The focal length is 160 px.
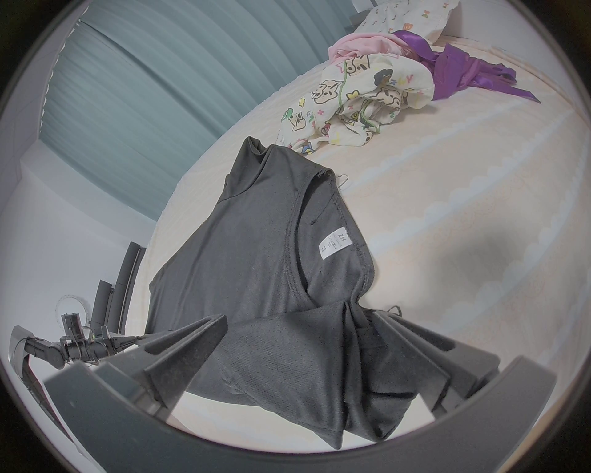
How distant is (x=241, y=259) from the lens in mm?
211

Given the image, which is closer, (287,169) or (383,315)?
(383,315)

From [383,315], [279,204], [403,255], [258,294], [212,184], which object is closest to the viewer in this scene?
[383,315]

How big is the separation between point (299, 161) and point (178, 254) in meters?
0.37

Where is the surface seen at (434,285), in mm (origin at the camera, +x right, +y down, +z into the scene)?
(98, 34, 88)

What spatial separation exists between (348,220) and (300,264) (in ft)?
0.21

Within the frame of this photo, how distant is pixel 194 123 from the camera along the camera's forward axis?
3.743 feet

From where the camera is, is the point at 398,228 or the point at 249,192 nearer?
the point at 398,228

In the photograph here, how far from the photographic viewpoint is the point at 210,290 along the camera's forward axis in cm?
22.2

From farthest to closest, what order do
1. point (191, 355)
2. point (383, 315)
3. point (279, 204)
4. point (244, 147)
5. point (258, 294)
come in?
1. point (244, 147)
2. point (279, 204)
3. point (258, 294)
4. point (383, 315)
5. point (191, 355)

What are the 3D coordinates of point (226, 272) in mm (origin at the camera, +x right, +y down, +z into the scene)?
(-101, 52, 218)

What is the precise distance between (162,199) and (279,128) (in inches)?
89.93

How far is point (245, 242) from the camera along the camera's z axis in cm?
22.3

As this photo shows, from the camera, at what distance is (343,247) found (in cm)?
14.0

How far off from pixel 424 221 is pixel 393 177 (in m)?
0.06

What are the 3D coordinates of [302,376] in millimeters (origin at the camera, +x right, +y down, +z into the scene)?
(5, 99, 91)

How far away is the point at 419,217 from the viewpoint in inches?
4.51

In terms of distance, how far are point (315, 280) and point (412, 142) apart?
195 mm

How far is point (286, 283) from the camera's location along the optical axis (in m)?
0.15

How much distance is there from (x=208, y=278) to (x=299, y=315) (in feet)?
0.60

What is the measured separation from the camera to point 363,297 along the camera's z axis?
11.6 centimetres

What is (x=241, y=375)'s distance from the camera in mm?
110

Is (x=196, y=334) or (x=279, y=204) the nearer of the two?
(x=196, y=334)
